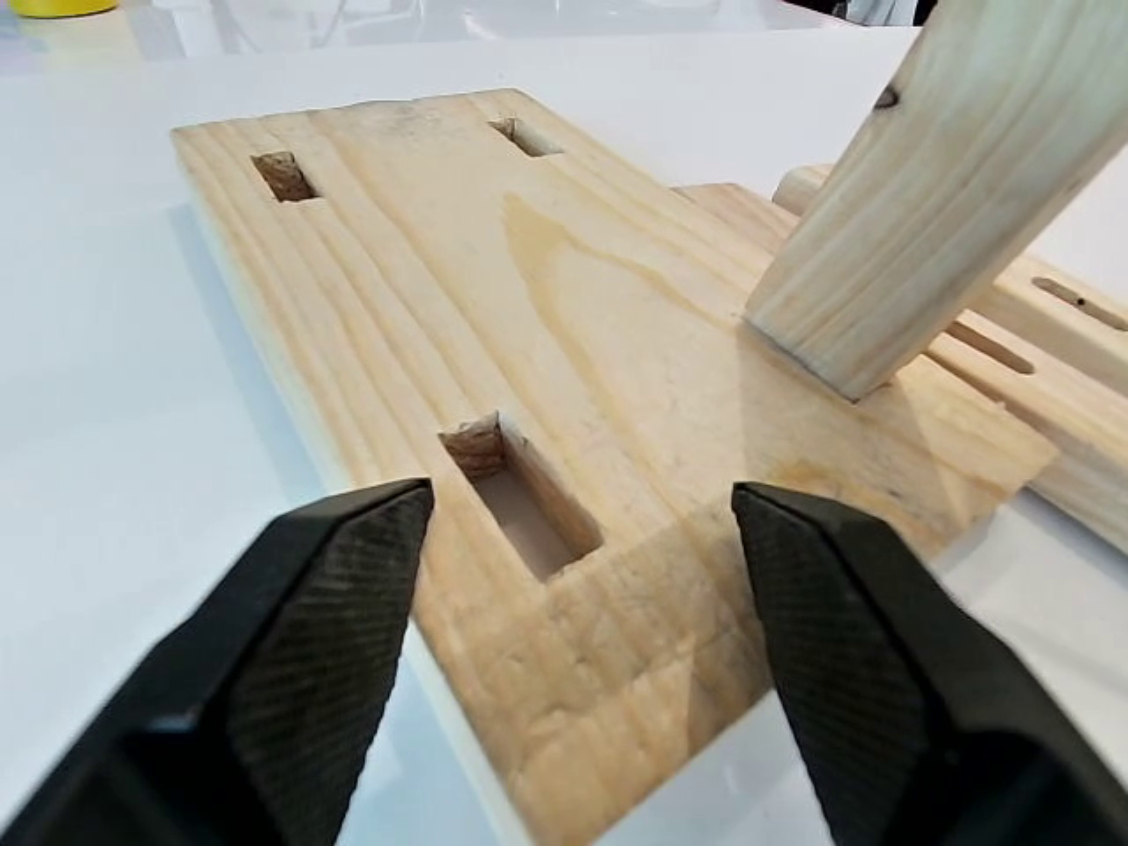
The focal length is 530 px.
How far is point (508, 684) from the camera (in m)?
0.082
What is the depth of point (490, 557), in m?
0.094
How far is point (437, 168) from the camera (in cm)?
18.0
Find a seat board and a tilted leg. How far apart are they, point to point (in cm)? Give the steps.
Seat board: pixel (527, 300), depth ≈ 14.0 cm
Tilted leg: pixel (952, 159), depth ≈ 10.7 cm
Offset in the image plane ≈ 9.0 cm
Depth offset = 14.0 - 10.7 = 3.3 cm
Straight-line distance = sqrt(offset in the image plane^2 + depth offset^2) = sqrt(9.0^2 + 3.3^2) = 9.6 cm
